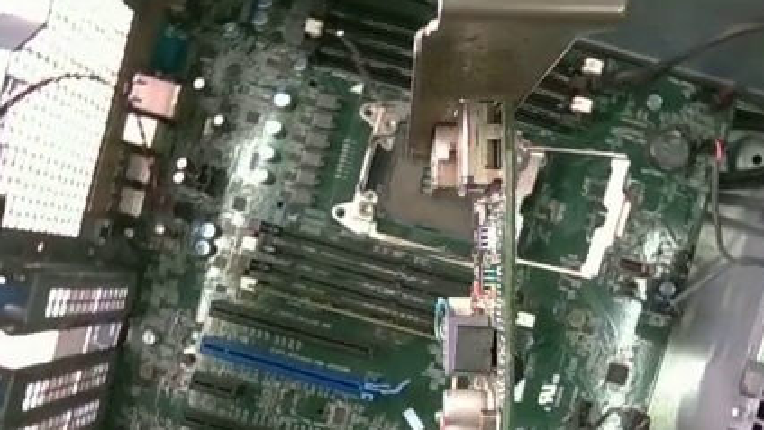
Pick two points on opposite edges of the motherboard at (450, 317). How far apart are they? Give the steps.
True size: about 30.1 cm
Edges: (107, 230), (656, 369)
Size in the image = sqrt((656 - 107)^2 + (369 - 230)^2) = 566 px
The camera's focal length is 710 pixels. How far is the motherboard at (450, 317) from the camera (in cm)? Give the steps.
Depth = focal length * true size / size in the image = 710 * 30.1 / 566 = 37.8 cm
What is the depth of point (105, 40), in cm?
31.6
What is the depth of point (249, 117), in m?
0.38
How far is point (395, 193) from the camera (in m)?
0.38
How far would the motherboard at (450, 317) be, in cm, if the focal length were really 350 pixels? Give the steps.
Depth = focal length * true size / size in the image = 350 * 30.1 / 566 = 18.6 cm
